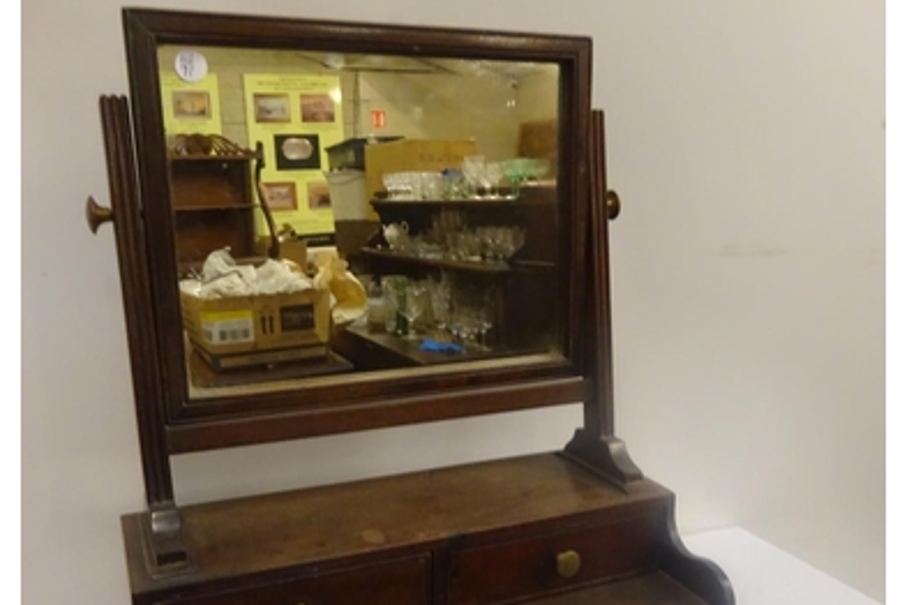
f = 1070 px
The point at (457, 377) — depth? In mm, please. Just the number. 874
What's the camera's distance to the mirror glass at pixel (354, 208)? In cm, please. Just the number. 84.5
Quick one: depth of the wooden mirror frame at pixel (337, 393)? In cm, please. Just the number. 83.7
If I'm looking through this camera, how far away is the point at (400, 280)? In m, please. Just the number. 0.873
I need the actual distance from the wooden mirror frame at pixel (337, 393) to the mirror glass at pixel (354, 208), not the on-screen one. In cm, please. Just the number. 14.6
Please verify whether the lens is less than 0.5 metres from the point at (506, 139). No.
